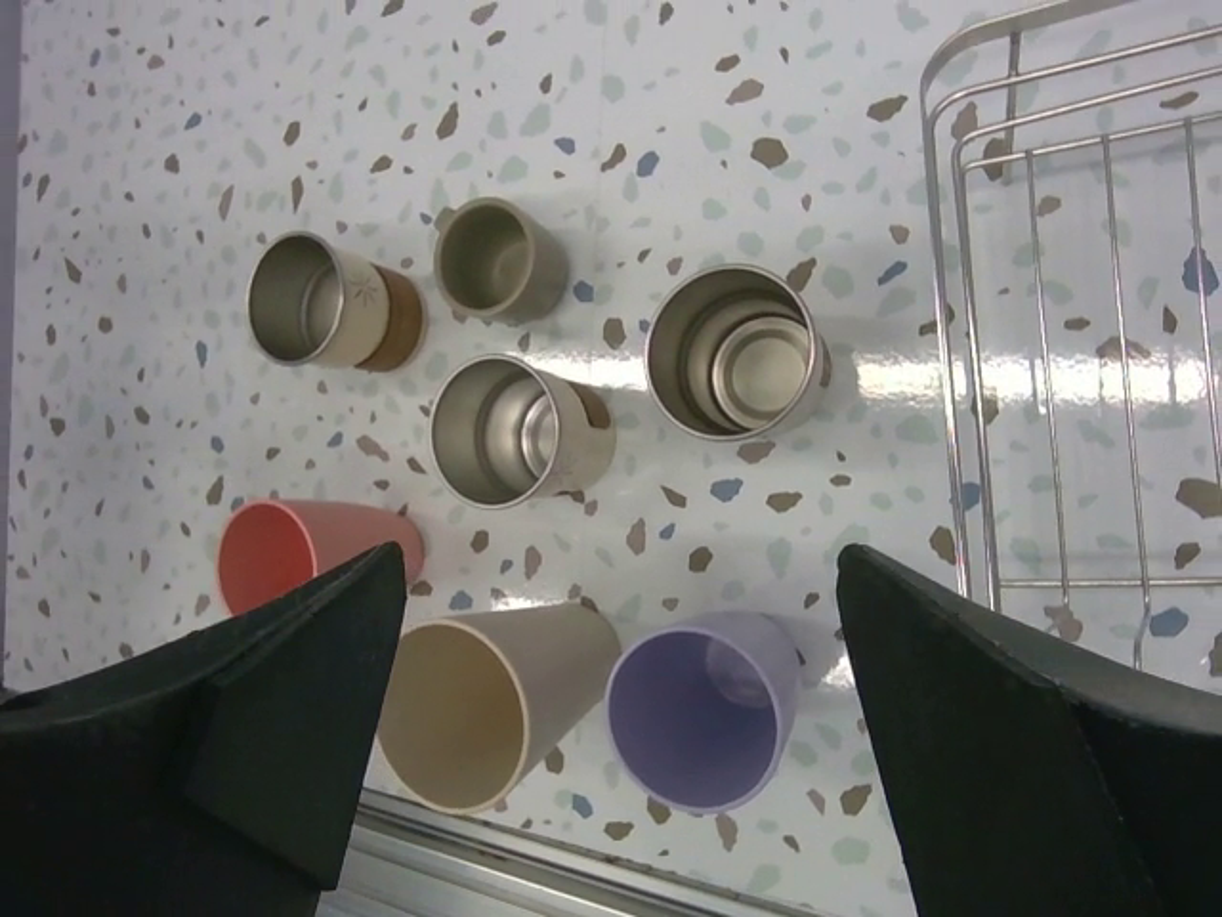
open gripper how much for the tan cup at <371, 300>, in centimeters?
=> 6.5
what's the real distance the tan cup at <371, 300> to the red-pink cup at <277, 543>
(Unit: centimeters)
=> 15.4
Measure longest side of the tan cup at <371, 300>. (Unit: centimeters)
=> 10.2
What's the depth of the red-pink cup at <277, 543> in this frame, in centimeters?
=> 44.5
